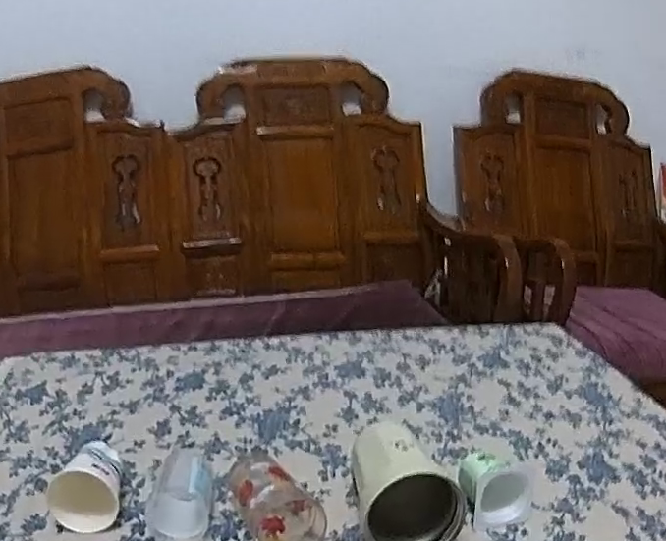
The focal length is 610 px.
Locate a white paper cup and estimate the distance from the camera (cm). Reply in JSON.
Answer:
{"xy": [86, 488], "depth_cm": 49.5}

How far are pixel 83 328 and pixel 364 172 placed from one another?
849 mm

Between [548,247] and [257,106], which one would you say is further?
[257,106]

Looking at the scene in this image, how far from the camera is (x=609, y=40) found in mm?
1741

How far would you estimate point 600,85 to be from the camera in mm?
1741

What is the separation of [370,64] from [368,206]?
1.367 feet

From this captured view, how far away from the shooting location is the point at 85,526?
49.8cm

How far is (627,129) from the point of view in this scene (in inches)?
69.66

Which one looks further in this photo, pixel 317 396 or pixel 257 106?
pixel 257 106

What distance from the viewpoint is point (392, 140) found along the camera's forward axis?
167.3cm

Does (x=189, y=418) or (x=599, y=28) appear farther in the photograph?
(x=599, y=28)

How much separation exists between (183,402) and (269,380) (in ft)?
0.422

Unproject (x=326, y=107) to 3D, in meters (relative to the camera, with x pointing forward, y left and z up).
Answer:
(1.642, 0.009, 0.456)

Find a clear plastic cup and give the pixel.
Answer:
[180,494]

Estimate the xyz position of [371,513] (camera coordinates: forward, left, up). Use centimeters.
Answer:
(46.8, -3.5, -19.7)

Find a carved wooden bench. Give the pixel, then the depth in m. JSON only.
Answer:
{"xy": [111, 225], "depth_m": 1.563}

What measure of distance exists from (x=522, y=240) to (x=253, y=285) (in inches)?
28.30

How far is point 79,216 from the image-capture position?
1.550 m

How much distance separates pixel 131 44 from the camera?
1547mm

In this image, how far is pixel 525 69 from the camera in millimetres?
1727

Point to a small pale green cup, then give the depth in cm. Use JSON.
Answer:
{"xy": [496, 488], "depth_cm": 52.2}
